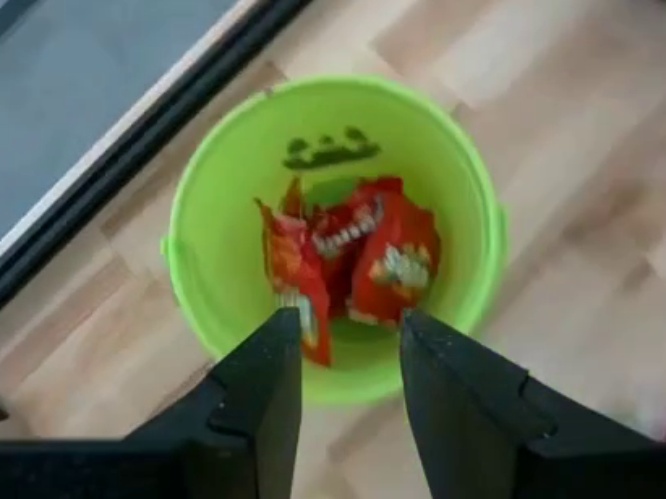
The real-world length of the red packet at pixel <394, 272> comes to approximately 6.6 cm.
A straight line from the red packet at pixel <394, 272> to the green cup at pixel <341, 128> would be 8.3 cm long.
